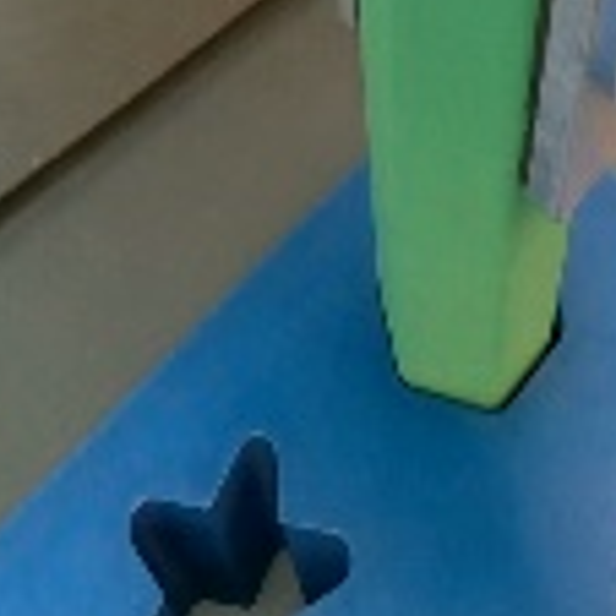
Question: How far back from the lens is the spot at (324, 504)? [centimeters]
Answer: Its depth is about 17.9 centimeters.

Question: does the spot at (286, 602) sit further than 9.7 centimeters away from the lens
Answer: Yes

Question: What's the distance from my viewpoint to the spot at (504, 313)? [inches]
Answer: I'd say 6.3 inches.

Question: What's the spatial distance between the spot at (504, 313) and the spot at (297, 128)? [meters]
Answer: It's about 0.141 meters.

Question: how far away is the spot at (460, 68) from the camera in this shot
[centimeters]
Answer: Somewhere near 12.5 centimeters.

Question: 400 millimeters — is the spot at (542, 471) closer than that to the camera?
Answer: Yes

